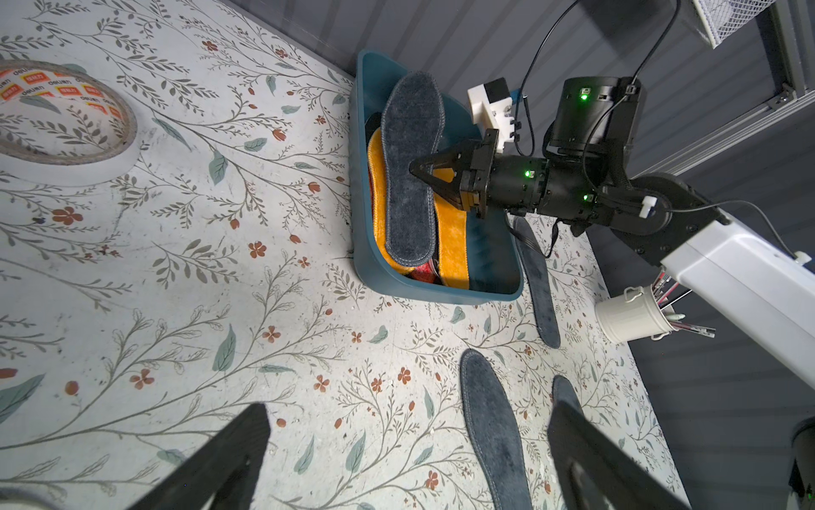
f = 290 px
Distance and direction, both horizontal and vertical, from the gripper's aim to the fuzzy dark grey-blue foot-shaped insole at (414, 109)? Answer in a sentence.

The sideways and vertical offset from the gripper's axis to the fuzzy dark grey-blue foot-shaped insole at (414, 109) is 1.0 cm right and 7.8 cm up.

By how much, and which way, is the teal storage box at (496, 282) off to the side of the gripper? Answer in a sentence.

The side-to-side move that centers the gripper on the teal storage box at (496, 282) is 13.1 cm right.

Which way and how far, horizontally and vertically, to line the fingers up with the tape roll at (72, 139)? Answer in a sentence.

To point right at the tape roll at (72, 139), I need to shift 27.0 cm left and 6.2 cm up.

Along the approach axis only, how far from the fingertips to the fuzzy dark grey-blue foot-shaped insole at (414, 109)? Answer in a sentence.

The gripper's remaining advance to be level with the fuzzy dark grey-blue foot-shaped insole at (414, 109) is 35.0 cm.

